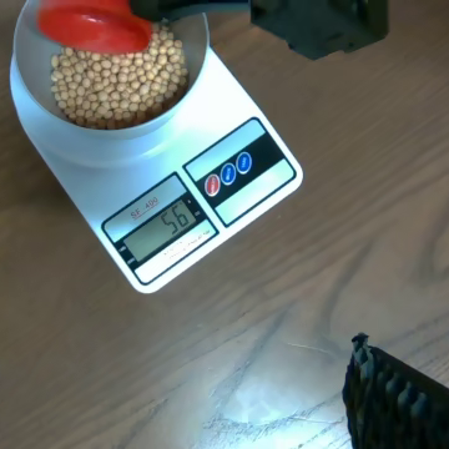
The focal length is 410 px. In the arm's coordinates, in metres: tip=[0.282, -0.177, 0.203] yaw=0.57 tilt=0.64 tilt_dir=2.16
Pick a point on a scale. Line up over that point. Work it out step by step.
Scale: at (261, 175)
Going straight down, the gripper lands at: (173, 320)
Gap right in the picture ≈ 0.064 m
Gap up in the picture ≈ 0.107 m
Picture right, in the arm's axes = (cos(yaw), sin(yaw)) = (cos(0.57), sin(0.57)) = (0.842, 0.540)
Picture up, in the arm's axes = (-sin(yaw), cos(yaw)) = (-0.540, 0.842)
Move = gap right × picture right + gap up × picture up = 0.064 × (0.842, 0.540) + 0.107 × (-0.540, 0.842) = (-0.004, 0.125) m
Goal = tip + move = (0.282, -0.177) + (-0.004, 0.125) = (0.278, -0.052) m
Distance to move = √((-0.004)² + 0.125²) = 0.125 m
Already lined up (within 0.02 m)? 0.125 ≥ 0.02, so no
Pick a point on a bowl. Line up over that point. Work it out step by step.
Bowl: at (35, 106)
Going straight down, the gripper lands at: (173, 320)
Gap right in the picture ≈ -0.088 m
Gap up in the picture ≈ 0.134 m
Picture right, in the arm's axes = (cos(yaw), sin(yaw)) = (cos(0.57), sin(0.57)) = (0.842, 0.540)
Picture up, in the arm's axes = (-sin(yaw), cos(yaw)) = (-0.540, 0.842)
Move = gap right × picture right + gap up × picture up = -0.088 × (0.842, 0.540) + 0.134 × (-0.540, 0.842) = (-0.146, 0.065) m
Goal = tip + move = (0.282, -0.177) + (-0.146, 0.065) = (0.136, -0.112) m
Distance to move = √((-0.146)² + 0.065²) = 0.160 m
Already lined up (within 0.02 m)? 0.160 ≥ 0.02, so no
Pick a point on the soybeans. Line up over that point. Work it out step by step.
Soybeans: at (116, 76)
Going straight down, the gripper lands at: (173, 320)
Gap right in the picture ≈ -0.040 m
Gap up in the picture ≈ 0.165 m
Picture right, in the arm's axes = (cos(yaw), sin(yaw)) = (cos(0.57), sin(0.57)) = (0.842, 0.540)
Picture up, in the arm's axes = (-sin(yaw), cos(yaw)) = (-0.540, 0.842)
Move = gap right × picture right + gap up × picture up = -0.040 × (0.842, 0.540) + 0.165 × (-0.540, 0.842) = (-0.123, 0.117) m
Goal = tip + move = (0.282, -0.177) + (-0.123, 0.117) = (0.159, -0.060) m
Distance to move = √((-0.123)² + 0.117²) = 0.170 m
Already lined up (within 0.02 m)? 0.170 ≥ 0.02, so no
